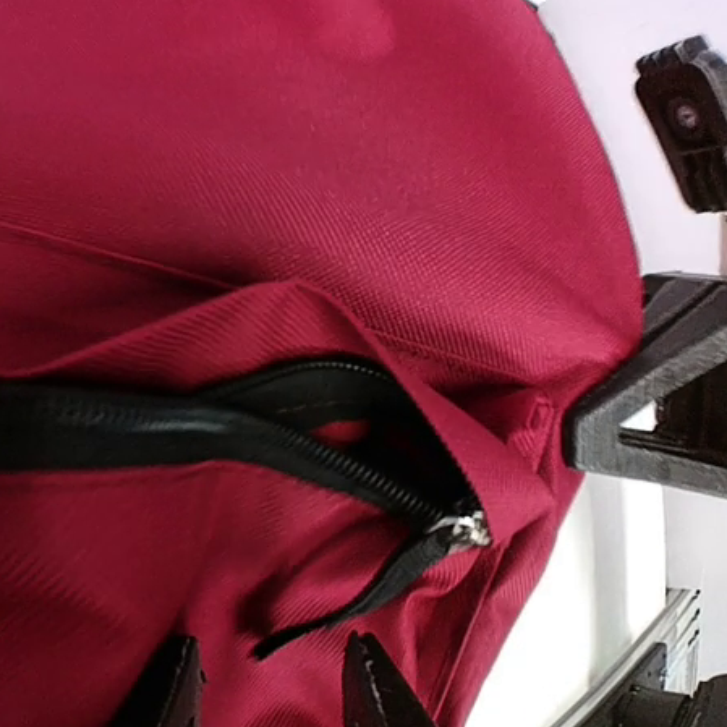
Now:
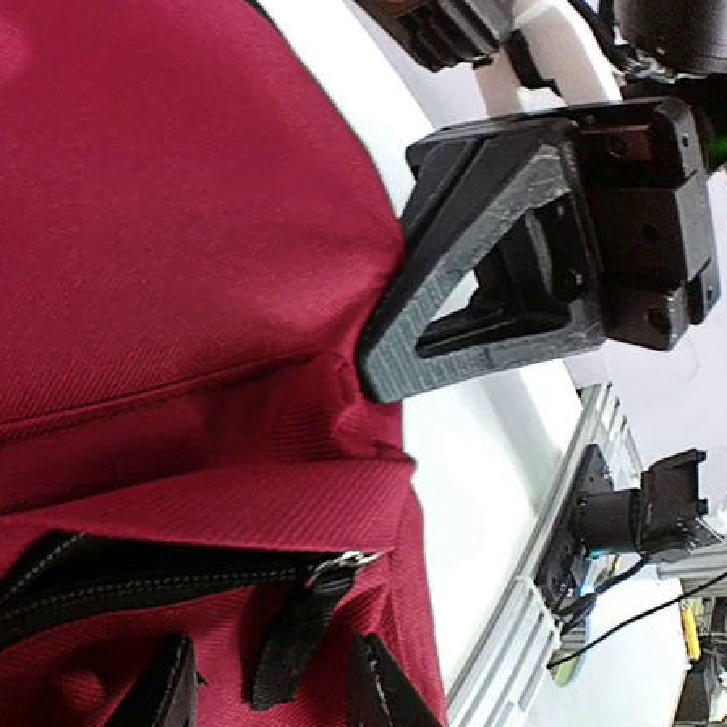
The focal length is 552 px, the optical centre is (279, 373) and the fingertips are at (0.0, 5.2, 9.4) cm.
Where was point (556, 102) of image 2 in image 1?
out of view
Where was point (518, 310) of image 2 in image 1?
[698, 444]
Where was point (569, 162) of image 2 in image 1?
out of view
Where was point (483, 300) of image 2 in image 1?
[668, 430]
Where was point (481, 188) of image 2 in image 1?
[712, 319]
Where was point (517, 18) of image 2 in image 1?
out of view
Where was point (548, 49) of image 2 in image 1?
out of view
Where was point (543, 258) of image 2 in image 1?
out of view
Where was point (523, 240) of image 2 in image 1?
[726, 380]
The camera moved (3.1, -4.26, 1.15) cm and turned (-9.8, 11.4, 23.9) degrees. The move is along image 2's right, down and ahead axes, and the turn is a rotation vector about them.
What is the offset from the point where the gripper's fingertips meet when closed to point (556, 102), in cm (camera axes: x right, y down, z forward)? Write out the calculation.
Match in image 1: out of view, so can't triangulate
Estimated depth ≈ 14.7 cm
Right of the camera ≈ 8.9 cm
Down from the camera ≈ -8.7 cm
From the fingertips = (right, down, depth) − fingertips = (8.9, -8.7, 14.7) − (0.0, 5.2, 9.4) = (8.9, -13.9, 5.3) cm
Between the fingers? no
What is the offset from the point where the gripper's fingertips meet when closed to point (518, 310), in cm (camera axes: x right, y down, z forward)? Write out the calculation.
Match in image 1: (698, 444)
Lens distortion: too large to triangulate
Estimated depth ≈ 15.5 cm
Right of the camera ≈ 7.2 cm
Down from the camera ≈ -1.9 cm
From the fingertips = (right, down, depth) − fingertips = (7.2, -1.9, 15.5) − (0.0, 5.2, 9.4) = (7.2, -7.1, 6.1) cm
Between the fingers? no
